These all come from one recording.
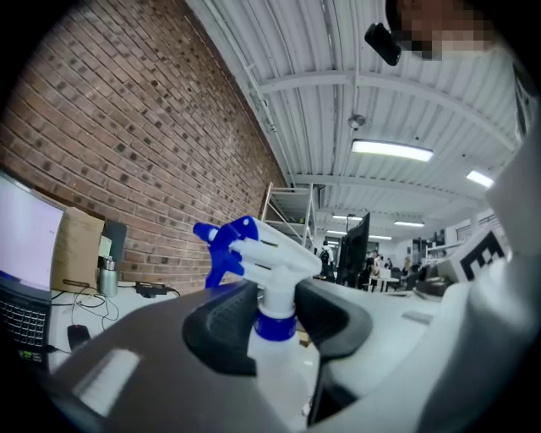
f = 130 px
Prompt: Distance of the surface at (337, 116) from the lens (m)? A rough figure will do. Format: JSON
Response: {"estimate_m": 1.3}

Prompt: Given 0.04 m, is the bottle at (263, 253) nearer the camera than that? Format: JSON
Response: {"estimate": false}

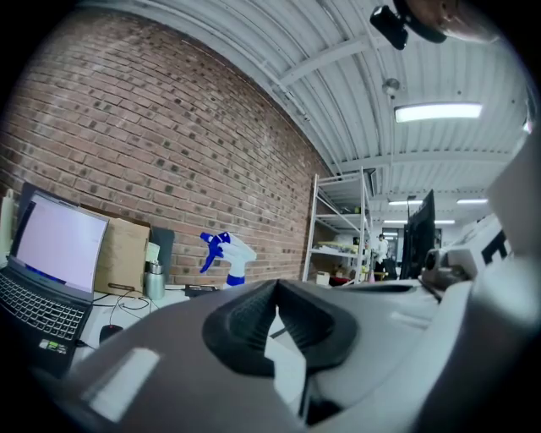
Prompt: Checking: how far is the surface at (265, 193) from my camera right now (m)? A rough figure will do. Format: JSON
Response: {"estimate_m": 1.0}

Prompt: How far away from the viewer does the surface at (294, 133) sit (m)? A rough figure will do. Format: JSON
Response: {"estimate_m": 1.3}

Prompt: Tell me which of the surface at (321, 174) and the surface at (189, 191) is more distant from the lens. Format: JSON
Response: {"estimate": "surface at (321, 174)"}

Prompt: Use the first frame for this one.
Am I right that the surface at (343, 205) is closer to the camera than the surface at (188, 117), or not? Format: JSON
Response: {"estimate": false}

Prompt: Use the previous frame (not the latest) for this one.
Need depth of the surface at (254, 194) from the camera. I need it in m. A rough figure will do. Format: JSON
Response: {"estimate_m": 1.5}

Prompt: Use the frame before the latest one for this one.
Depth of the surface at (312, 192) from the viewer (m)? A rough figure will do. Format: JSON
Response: {"estimate_m": 1.6}

